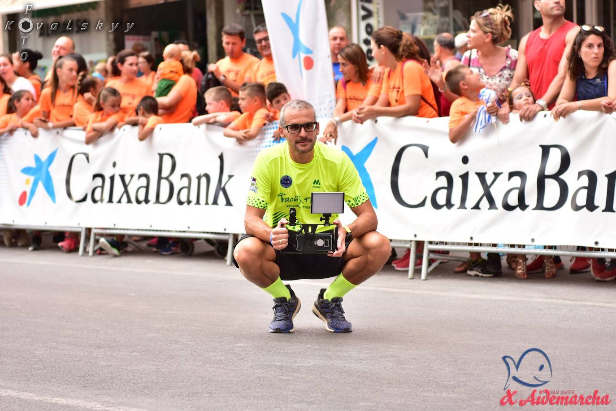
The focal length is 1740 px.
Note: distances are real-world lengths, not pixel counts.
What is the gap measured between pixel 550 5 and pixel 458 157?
170 cm

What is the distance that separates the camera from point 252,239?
453 inches

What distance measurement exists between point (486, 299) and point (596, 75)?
2499 millimetres

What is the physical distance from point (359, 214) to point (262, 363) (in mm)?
1877

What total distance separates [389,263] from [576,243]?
3864 mm

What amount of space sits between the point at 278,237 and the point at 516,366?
6.20ft

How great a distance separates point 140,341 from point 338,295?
1.47m

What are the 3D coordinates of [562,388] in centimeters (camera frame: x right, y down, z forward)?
(130, 93, 886)

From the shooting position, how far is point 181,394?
894 cm

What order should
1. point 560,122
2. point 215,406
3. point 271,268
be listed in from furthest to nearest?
point 560,122 > point 271,268 > point 215,406

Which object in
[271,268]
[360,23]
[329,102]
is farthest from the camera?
[360,23]

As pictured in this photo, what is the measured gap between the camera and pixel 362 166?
17.5 meters

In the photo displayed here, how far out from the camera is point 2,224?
23.0 metres

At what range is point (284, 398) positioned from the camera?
8685mm

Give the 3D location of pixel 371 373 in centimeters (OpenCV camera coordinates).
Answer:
(35, 93, 962)

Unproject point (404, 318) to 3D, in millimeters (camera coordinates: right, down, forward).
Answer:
(713, 839, 12874)

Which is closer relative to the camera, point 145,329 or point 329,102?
point 145,329

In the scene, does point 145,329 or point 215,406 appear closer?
point 215,406

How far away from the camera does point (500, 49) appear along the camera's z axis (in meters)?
17.5

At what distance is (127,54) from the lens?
22.5 metres

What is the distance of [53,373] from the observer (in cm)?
994

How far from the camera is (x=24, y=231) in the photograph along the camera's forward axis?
23.5 meters
